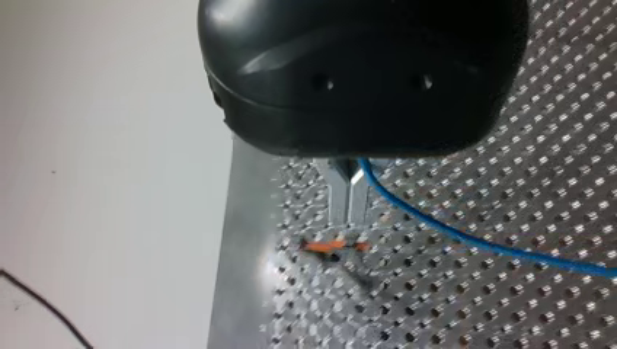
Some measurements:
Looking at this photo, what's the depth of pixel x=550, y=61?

0.402 meters

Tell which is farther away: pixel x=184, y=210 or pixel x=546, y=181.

Pixel x=184, y=210

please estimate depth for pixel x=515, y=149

0.381 meters

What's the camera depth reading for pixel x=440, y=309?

0.353 meters

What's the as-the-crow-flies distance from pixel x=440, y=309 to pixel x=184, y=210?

0.252 meters

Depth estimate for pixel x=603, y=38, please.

0.400 meters

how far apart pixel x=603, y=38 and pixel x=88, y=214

0.521 meters

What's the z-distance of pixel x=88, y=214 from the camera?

0.453 meters

